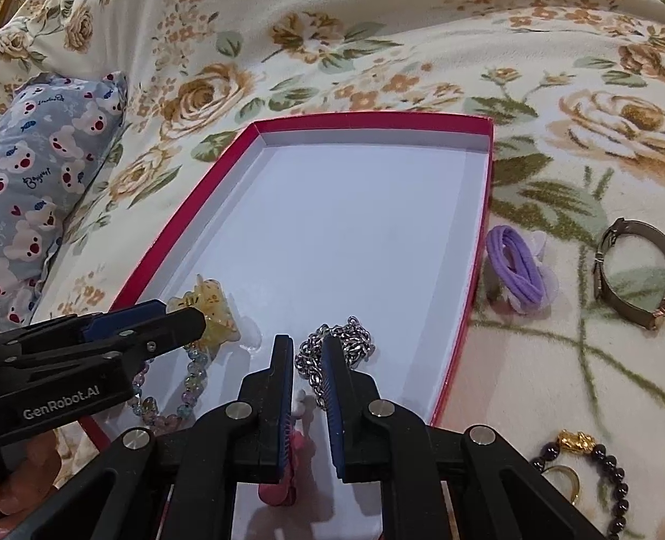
### camera-to-spot at 223,248 minus camera-to-spot at 533,233? Tell me briefly.
Approximately 0.071 meters.

### which one closer to camera, the spot at 477,434 or the spot at 559,276? Tell me briefly.
That's the spot at 477,434.

### How far is the spot at 477,434 located from the spot at 475,360? Tell me briefly.
About 0.078 meters apart.

### Find the distance between the spot at 223,248 and the spot at 559,276. Tell me briefly.
Just about 0.220 meters.

### What's the range from the camera to the spot at 475,360? Tell me briefly.
Roughly 0.140 meters.

### The spot at 321,208 is less than 0.15 meters from camera, true? Reply YES or NO.
NO

